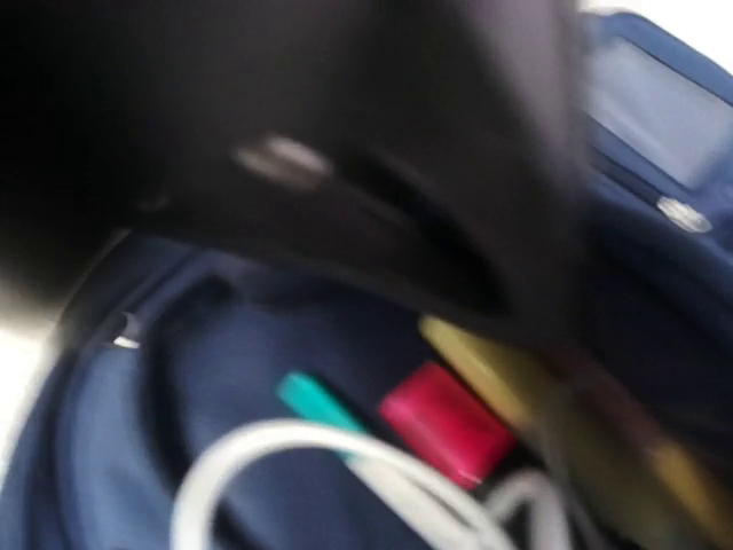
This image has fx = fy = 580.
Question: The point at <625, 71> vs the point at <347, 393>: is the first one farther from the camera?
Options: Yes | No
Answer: Yes

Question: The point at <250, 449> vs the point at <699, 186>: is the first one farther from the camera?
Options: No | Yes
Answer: No

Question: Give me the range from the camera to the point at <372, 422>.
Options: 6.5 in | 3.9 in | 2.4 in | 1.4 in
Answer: 6.5 in

